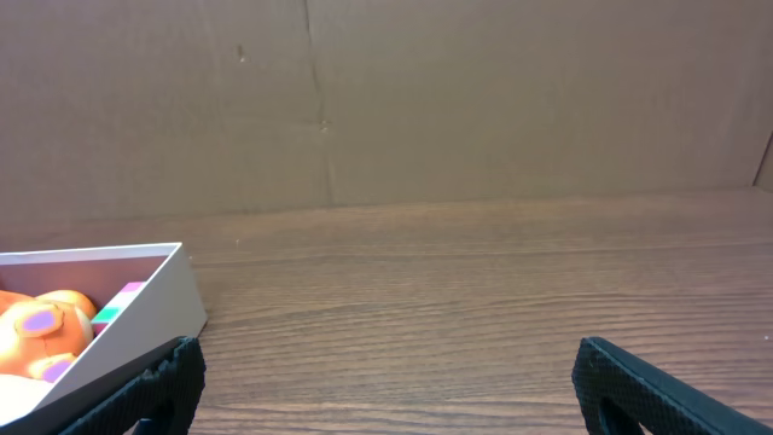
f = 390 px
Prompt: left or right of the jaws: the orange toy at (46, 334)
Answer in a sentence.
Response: The lateral correction needed for the orange toy at (46, 334) is to the left.

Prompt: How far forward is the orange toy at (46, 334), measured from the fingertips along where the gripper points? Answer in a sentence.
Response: The along-axis distance from the fingertips to the orange toy at (46, 334) works out to 149 mm.

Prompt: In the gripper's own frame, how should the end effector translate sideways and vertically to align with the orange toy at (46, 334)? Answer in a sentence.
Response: Aligning the claw with the orange toy at (46, 334) in the gripper's own frame takes 247 mm to the left and 125 mm down.

